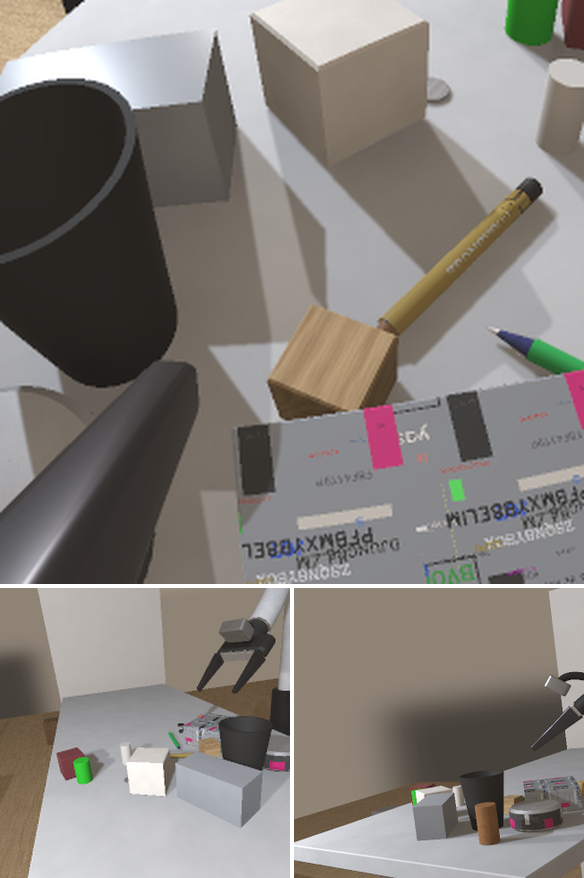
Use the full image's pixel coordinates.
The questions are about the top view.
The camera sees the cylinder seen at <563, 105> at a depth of 26 centimetres.
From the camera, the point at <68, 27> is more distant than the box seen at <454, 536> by 24 centimetres.
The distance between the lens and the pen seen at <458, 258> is 24 centimetres.
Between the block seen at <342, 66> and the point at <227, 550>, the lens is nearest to the point at <227, 550>.
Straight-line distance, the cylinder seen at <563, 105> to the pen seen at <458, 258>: 8 centimetres.
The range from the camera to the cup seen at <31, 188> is 23 centimetres.
